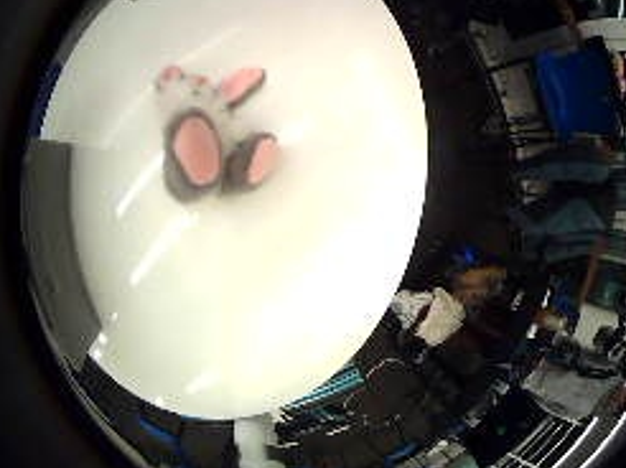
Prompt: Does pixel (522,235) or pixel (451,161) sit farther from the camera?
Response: Probably pixel (522,235).

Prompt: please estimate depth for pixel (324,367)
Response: I'd say 31.3 centimeters.

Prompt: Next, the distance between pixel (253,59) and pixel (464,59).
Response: Best guess: 200.5 centimeters.

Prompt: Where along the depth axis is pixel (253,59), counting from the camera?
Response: Looks like 18.3 centimeters.

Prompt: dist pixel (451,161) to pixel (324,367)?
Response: It comes to 145.3 centimeters.

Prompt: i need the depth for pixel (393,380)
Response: About 156.4 centimeters.

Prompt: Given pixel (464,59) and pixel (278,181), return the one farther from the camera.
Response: Looks like pixel (464,59).

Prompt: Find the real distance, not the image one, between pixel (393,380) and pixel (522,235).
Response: Best guess: 217.5 centimeters.

